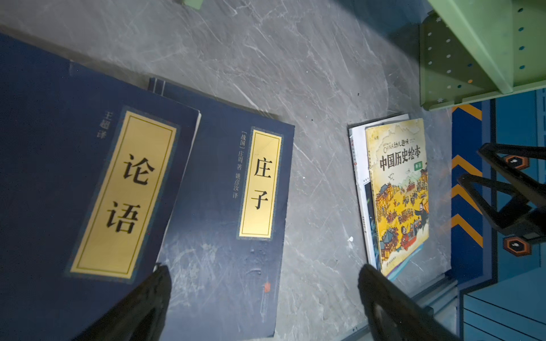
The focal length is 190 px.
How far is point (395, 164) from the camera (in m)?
0.344
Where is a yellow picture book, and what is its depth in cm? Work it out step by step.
Location: (397, 153)
Opposite edges: (394, 123), (407, 258)
Apparent span = sqrt((407 - 394)^2 + (258 - 123)^2) = 136 px
Real span ≈ 23.2 cm
Depth = focal length * real span / apparent span = 190 * 23.2 / 136 = 32.4 cm
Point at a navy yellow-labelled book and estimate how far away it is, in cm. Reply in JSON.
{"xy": [97, 140], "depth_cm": 11.5}
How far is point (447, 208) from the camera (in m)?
0.516
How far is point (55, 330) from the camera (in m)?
0.103
